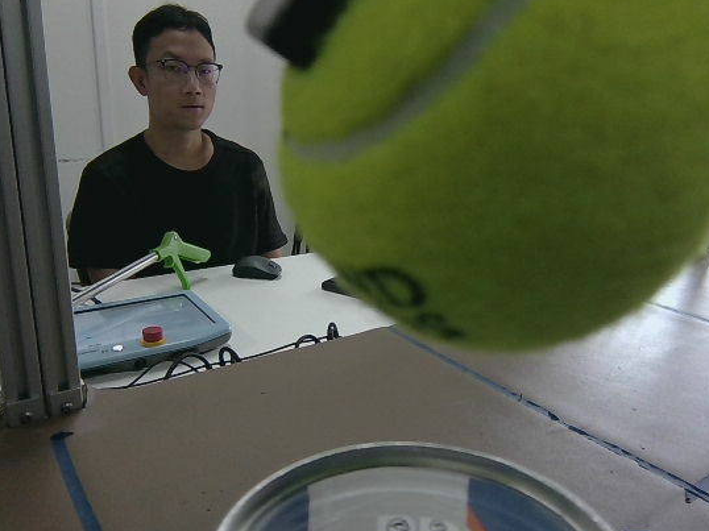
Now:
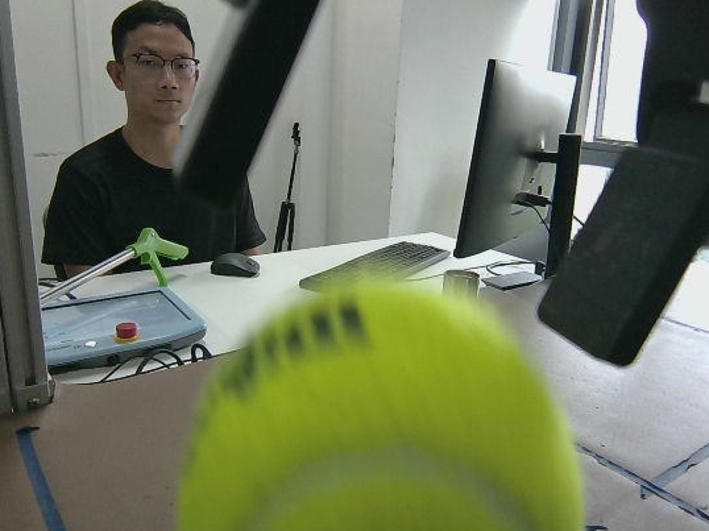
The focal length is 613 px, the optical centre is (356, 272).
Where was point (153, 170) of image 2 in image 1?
[175, 173]
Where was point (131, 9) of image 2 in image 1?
[153, 14]
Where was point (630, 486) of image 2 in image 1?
[674, 490]
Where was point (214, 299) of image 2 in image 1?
[237, 302]
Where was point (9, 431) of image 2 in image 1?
[44, 437]
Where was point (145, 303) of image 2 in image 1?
[169, 307]
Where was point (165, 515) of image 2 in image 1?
[202, 521]
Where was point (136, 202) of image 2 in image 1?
[158, 205]
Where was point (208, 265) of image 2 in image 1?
[230, 268]
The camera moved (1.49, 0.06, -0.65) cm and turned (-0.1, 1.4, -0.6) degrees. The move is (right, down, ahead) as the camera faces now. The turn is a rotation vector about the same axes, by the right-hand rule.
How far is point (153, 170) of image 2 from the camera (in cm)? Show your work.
Same point in image 1: (175, 173)
Lens distortion: small
Without the rotation = (175, 173) rotated by (0.1, -1.4, 0.6) degrees = (160, 169)
Disparity in x = 160 - 153 = 7 px, too small to triangulate
Depth ≈ 140.2 cm
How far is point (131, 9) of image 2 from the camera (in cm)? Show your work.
Same point in image 1: (153, 14)
Lens distortion: small
Without the rotation = (153, 14) rotated by (0.1, -1.4, 0.6) degrees = (139, 8)
Disparity in x = 139 - 131 = 8 px, too small to triangulate
Depth ≈ 129.1 cm
